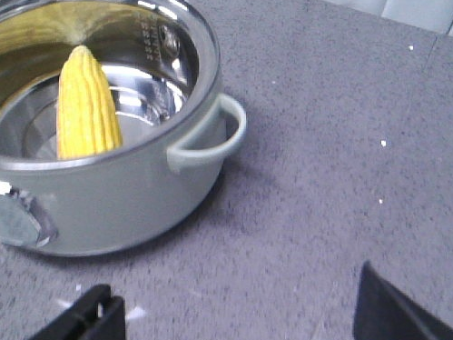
Question: How far left or right of the fingertips is the corn at (87, 127) in centimeters?
Answer: left 11.8 cm

Question: After a 50 cm push forward along its pointing axis, is the end effector still shy of the corn at (87, 127)? Write 1 for yes and 0 for no.
Answer: 0

